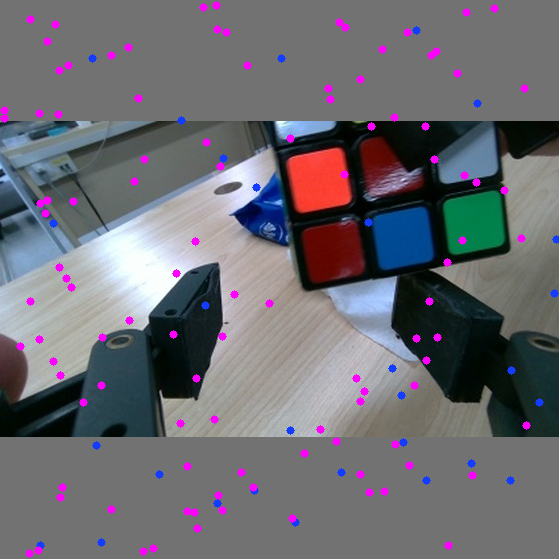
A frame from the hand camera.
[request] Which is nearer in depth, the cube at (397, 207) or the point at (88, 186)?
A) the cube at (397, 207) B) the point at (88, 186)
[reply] A) the cube at (397, 207)
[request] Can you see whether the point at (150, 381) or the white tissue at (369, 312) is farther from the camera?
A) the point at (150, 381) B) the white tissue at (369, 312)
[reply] B) the white tissue at (369, 312)
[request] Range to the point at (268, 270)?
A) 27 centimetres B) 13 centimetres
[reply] A) 27 centimetres
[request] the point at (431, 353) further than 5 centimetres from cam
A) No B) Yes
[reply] B) Yes
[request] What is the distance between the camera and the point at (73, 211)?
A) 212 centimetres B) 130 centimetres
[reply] B) 130 centimetres
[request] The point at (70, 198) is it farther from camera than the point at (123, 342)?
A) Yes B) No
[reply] A) Yes
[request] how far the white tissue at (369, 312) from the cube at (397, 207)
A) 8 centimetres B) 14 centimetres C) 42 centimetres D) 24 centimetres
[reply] B) 14 centimetres
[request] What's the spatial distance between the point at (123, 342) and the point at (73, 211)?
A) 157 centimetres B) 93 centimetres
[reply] A) 157 centimetres
